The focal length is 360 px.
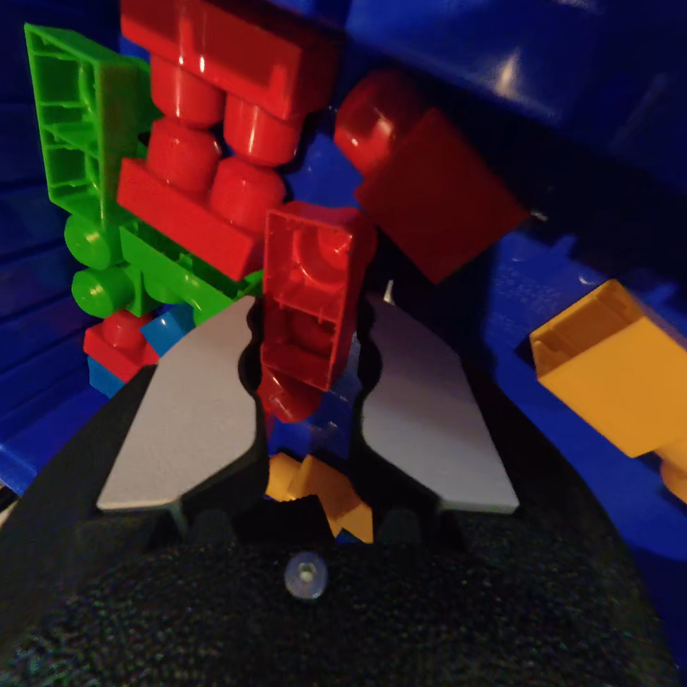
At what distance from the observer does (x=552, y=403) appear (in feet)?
0.52

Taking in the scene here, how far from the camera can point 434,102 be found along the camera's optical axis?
0.374 ft

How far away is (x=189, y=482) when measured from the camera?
63mm

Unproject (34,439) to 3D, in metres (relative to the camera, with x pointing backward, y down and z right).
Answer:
(-0.204, 0.058, -0.190)

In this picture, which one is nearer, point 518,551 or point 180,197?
point 518,551

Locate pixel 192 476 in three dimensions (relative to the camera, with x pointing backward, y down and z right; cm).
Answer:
(-6.4, 2.4, -2.8)

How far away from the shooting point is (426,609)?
48mm

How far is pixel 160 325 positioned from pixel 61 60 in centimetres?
10.9

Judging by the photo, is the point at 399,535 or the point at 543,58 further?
the point at 399,535

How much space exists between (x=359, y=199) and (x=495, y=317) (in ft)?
0.24

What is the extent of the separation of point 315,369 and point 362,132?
8.1cm

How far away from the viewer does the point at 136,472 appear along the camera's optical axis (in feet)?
0.21

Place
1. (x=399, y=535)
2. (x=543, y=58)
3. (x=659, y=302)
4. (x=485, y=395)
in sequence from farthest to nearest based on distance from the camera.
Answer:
(x=659, y=302), (x=485, y=395), (x=399, y=535), (x=543, y=58)

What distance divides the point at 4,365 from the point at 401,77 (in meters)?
0.22

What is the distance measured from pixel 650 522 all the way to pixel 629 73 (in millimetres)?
198

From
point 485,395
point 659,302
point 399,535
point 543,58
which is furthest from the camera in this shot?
point 659,302

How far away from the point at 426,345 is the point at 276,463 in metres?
0.15

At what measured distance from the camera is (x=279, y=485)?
8.49 inches

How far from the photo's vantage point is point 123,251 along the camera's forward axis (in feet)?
0.52

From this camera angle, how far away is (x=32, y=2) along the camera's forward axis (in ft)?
0.35

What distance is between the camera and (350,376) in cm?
18.7

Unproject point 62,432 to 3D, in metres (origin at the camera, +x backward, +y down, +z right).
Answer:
(-0.214, 0.056, -0.179)

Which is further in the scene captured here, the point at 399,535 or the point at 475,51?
the point at 399,535
